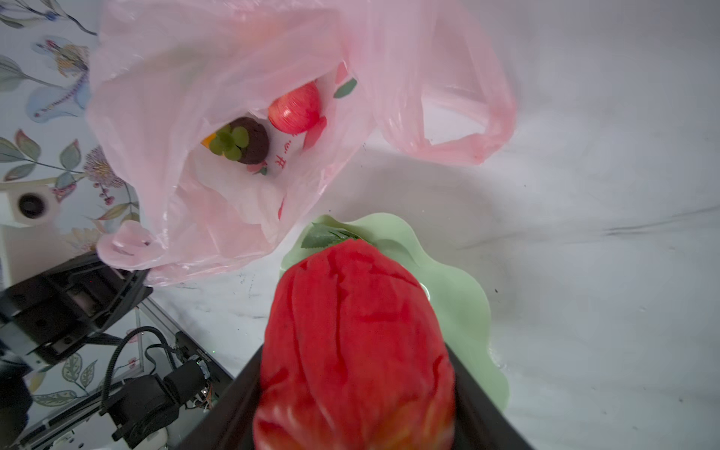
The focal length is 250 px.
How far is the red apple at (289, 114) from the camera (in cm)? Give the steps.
Actual size ~ 5.5 cm
Edge pixels: (271, 124), (320, 100)
Size in the image = sqrt((320 - 271)**2 + (124 - 100)**2) = 55 px
Distance = focal length * actual size / size in the image = 250 * 5.5 / 55 = 25.0 cm
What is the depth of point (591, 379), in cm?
20.5
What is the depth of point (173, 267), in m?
0.224
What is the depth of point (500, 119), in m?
0.205
